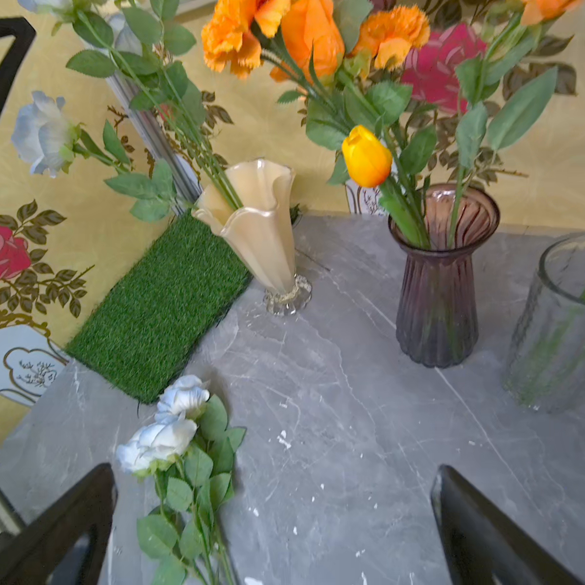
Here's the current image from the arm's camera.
Which way, rightward or leftward in the camera's view, must the purple vase at 438,320 be slid to knock into the cream-amber vase at 255,228?
Answer: leftward
To touch the cream-amber vase at 255,228 and then the purple vase at 438,320, should the gripper travel to the left or right?
Answer: right
In image coordinates where y increases downward, which object has the bigger y value: the purple vase at 438,320 or the cream-amber vase at 255,228?
Answer: the purple vase
